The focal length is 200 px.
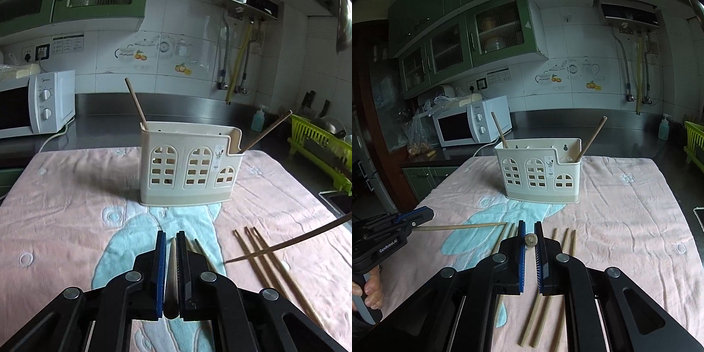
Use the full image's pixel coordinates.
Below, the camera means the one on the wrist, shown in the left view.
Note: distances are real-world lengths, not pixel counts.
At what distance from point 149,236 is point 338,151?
0.74m

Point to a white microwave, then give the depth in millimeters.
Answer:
[24,105], 572 millimeters

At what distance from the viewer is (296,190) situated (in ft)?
1.63

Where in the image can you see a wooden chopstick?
[172, 278]

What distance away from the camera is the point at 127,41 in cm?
85.3

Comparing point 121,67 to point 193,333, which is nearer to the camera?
point 193,333

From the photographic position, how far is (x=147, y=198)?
1.191ft

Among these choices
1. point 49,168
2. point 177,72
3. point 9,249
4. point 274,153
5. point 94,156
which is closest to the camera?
point 9,249

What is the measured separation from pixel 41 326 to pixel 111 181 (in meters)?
0.39

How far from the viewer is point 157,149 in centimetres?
31.9

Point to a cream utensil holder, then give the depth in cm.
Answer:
(190, 170), 34.7 cm

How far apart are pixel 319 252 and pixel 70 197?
499mm

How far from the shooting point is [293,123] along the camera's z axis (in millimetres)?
816

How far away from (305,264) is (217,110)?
1.05 m

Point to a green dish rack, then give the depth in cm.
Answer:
[336,154], 58.5 cm

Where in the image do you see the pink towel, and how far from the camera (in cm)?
(56, 235), 26.6 cm

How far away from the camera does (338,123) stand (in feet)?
2.33

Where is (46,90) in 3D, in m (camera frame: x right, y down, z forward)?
(-0.470, -0.324, 0.574)

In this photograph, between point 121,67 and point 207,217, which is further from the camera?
point 121,67

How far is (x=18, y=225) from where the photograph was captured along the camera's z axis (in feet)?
0.86

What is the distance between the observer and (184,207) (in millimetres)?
376

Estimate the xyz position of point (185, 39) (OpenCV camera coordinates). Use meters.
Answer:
(0.057, -0.756, 0.916)
